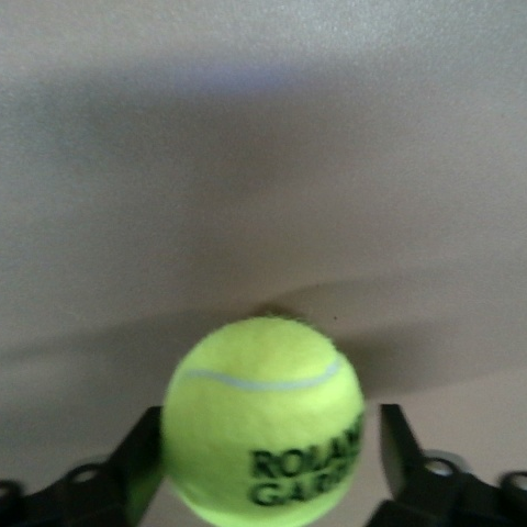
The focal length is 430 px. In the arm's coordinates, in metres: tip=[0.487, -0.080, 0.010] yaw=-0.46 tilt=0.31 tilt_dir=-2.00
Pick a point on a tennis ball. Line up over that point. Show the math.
Tennis ball: pixel (262, 408)
Going straight down, the gripper lands at: (276, 389)
Offset right in the picture: about -0.001 m
Offset up in the picture: about 0.038 m (measured parallel to the ground, though from here the point appears below the landing spot)
Picture right, in the arm's axes = (cos(yaw), sin(yaw)) = (cos(-0.46), sin(-0.46)) = (0.896, -0.444)
Picture up, in the arm's axes = (-sin(yaw), cos(yaw)) = (0.444, 0.896)
Move = offset right * picture right + offset up * picture up = -0.001 * (0.896, -0.444) + 0.038 * (0.444, 0.896) = (0.016, 0.034) m
Target = tip + move = (0.487, -0.080) + (0.016, 0.034) = (0.503, -0.046) m
Distance to move = sqrt(0.016^2 + 0.034^2) = 0.038 m
Lined up to begin with (within 0.02 m)? 0.038 >= 0.02, so no
